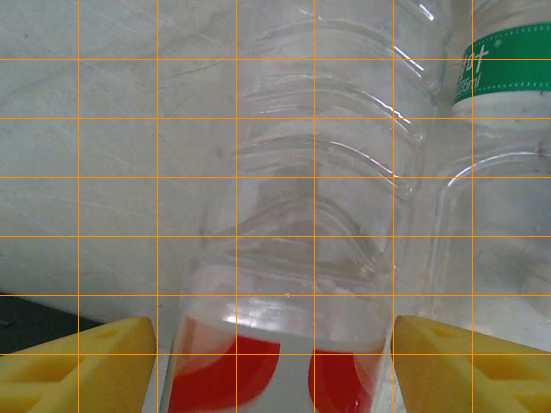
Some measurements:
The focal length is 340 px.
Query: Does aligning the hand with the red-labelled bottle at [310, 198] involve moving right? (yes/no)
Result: yes
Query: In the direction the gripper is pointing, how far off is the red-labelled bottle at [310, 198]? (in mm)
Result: 57
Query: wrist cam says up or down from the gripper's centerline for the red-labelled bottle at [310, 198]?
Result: up
